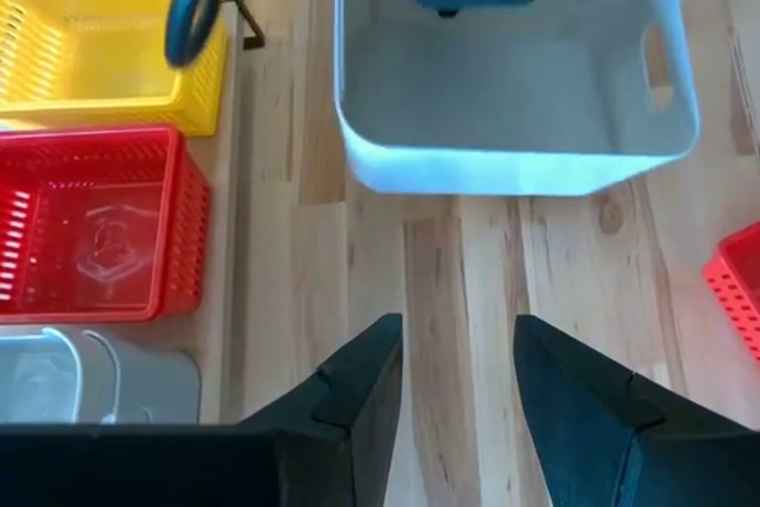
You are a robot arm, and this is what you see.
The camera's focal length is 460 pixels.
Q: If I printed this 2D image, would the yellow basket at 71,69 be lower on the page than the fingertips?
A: no
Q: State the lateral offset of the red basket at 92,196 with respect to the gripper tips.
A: 10.2 inches to the left
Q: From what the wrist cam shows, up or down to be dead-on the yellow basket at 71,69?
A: up
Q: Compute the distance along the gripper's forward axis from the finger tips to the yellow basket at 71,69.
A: 11.3 inches
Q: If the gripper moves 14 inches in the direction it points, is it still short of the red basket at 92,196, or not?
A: no
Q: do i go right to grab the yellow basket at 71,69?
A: no
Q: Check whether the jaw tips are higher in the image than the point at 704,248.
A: no
